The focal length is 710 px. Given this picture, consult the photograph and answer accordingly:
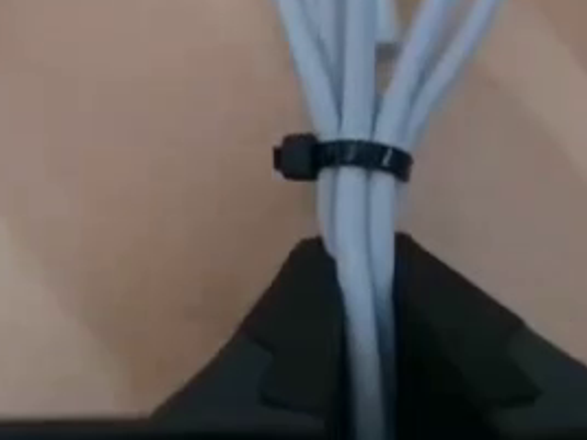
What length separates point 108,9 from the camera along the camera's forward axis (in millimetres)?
130

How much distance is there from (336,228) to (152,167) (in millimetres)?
49

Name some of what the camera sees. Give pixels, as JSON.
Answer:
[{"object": "black tie", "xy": [349, 156]}, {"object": "pale USB-C cable", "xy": [369, 22]}]

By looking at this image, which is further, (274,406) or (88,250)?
(88,250)

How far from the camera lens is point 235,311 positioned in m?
0.126

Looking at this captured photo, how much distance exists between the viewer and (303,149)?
0.095m

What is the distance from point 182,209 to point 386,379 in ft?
0.174

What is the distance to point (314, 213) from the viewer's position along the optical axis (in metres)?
0.126

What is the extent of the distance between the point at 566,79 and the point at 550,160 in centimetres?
1.5

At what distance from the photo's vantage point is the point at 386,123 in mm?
92

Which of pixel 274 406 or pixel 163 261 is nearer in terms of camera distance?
pixel 274 406

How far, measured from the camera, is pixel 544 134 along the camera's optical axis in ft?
0.415

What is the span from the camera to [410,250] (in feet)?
0.330

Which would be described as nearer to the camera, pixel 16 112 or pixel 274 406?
pixel 274 406

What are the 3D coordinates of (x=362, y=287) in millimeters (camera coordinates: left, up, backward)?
(-8, -8, -89)

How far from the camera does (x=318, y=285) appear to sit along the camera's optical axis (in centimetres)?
8.9

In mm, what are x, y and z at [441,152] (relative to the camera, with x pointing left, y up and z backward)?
(-26, 12, -127)
